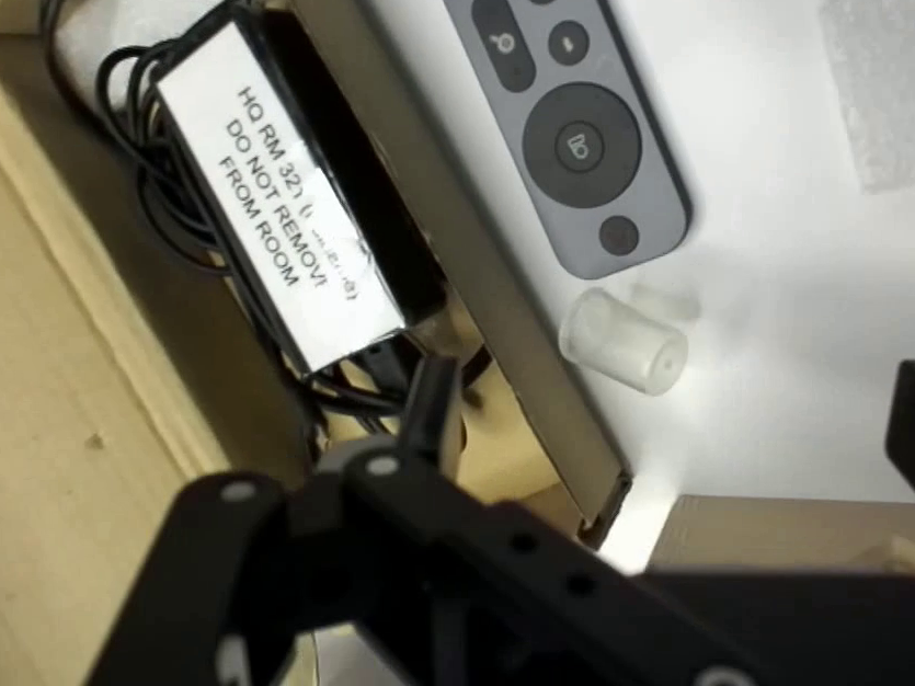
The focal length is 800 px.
Q1. So how long's the lid (centimetres)?
A1. It measures roughly 4 centimetres.

Q2. What's the z-distance of the lid from the camera (centimetres)?
A2. 27 centimetres, roughly.

